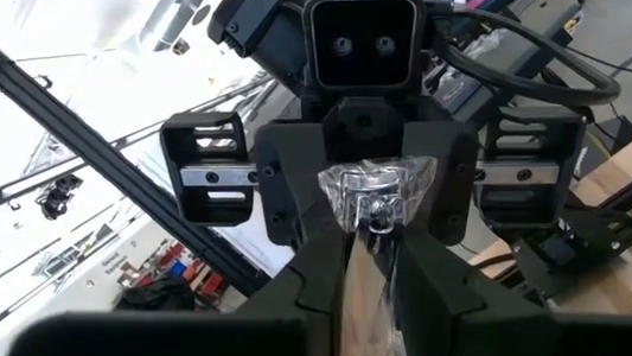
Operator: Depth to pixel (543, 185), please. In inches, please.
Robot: 6.8 inches.
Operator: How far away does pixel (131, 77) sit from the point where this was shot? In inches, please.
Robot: 140.9 inches.
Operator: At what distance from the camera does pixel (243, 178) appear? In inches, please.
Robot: 7.2 inches.
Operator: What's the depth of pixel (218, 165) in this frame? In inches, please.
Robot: 7.2 inches.
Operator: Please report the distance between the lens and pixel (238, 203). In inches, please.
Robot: 7.8 inches.
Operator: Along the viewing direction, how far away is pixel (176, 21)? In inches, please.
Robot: 130.5 inches.
